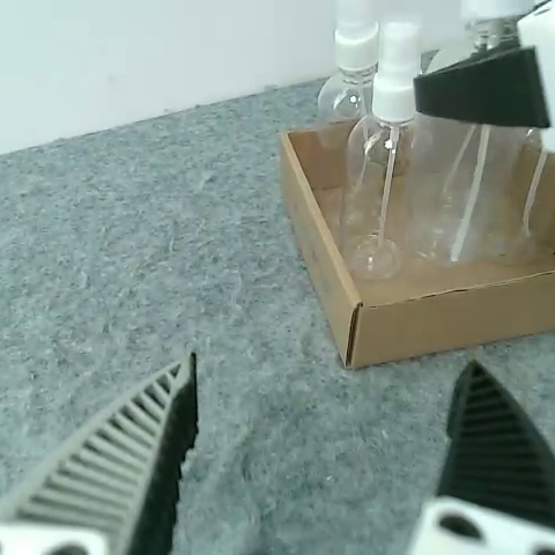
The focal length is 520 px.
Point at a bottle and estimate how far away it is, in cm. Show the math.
Location: (379, 138)
Edge pixels: (347, 146), (404, 152)
Size in the image = √((404 − 347)² + (152 − 146)²) = 57 px
Actual size ≈ 3.1 cm
Distance from the camera = focal length × actual size ÷ size in the image = 520 × 3.1 ÷ 57 = 28.3 cm
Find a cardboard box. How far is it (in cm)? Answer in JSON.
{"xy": [431, 309], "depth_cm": 26.0}
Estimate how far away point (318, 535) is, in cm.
23.0
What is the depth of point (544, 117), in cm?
15.7
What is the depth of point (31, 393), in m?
0.297
